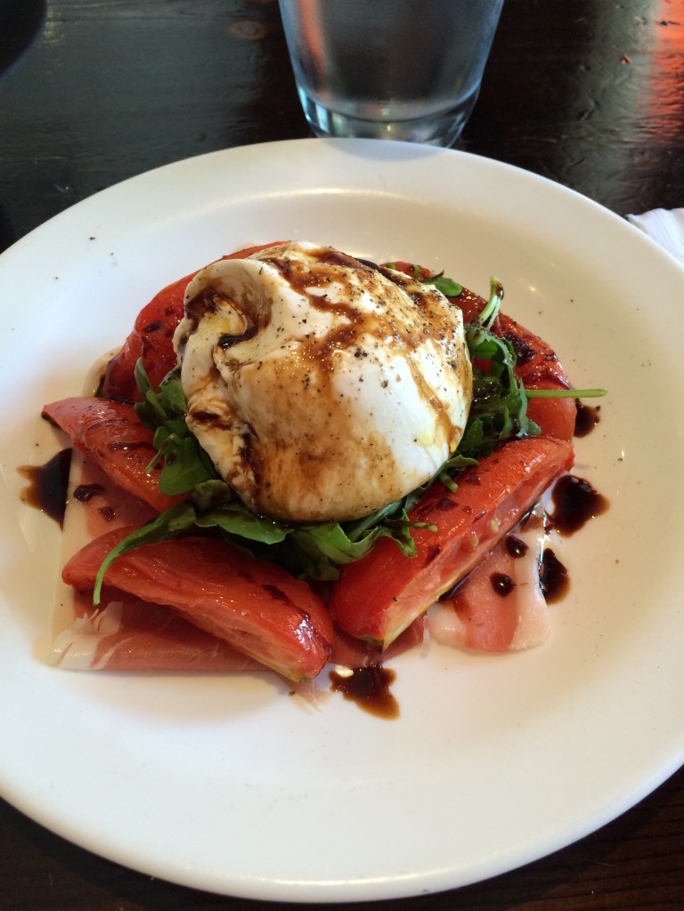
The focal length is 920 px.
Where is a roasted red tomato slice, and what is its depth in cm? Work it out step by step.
Pixel: (219, 596)
Endpoints: (85, 544), (332, 641)
Size in pixels = √((332 - 85)² + (641 - 544)²) = 265 px
Real size ≈ 7.9 cm
Distance = focal length × real size / size in pixels = 920 × 7.9 / 265 = 27.4 cm
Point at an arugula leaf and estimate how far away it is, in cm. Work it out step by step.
Pixel: (172, 434)
Endpoints: (141, 358), (191, 489)
Size in pixels = √((191 - 141)² + (489 - 358)²) = 140 px
Real size ≈ 4.6 cm
Distance = focal length × real size / size in pixels = 920 × 4.6 / 140 = 30.2 cm
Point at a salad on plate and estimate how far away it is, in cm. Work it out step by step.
Pixel: (312, 473)
Endpoints: (66, 537), (599, 391)
Size in pixels = √((599 - 66)² + (537 - 391)²) = 553 px
Real size ≈ 17.0 cm
Distance = focal length × real size / size in pixels = 920 × 17.0 / 553 = 28.3 cm
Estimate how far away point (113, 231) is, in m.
0.360
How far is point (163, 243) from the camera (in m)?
0.365
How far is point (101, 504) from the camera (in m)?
0.307
